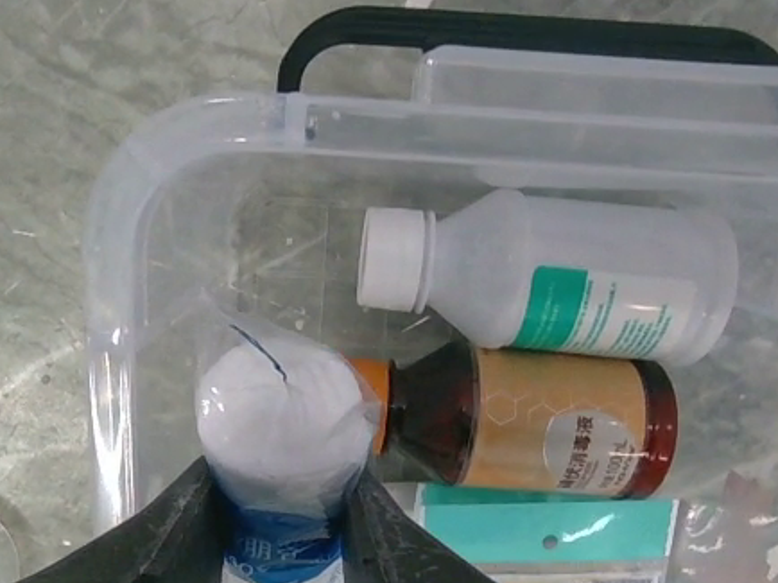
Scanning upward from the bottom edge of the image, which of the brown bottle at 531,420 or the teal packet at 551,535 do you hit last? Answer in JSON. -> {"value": "the brown bottle"}
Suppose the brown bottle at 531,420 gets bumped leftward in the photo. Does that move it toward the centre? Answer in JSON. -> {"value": "yes"}
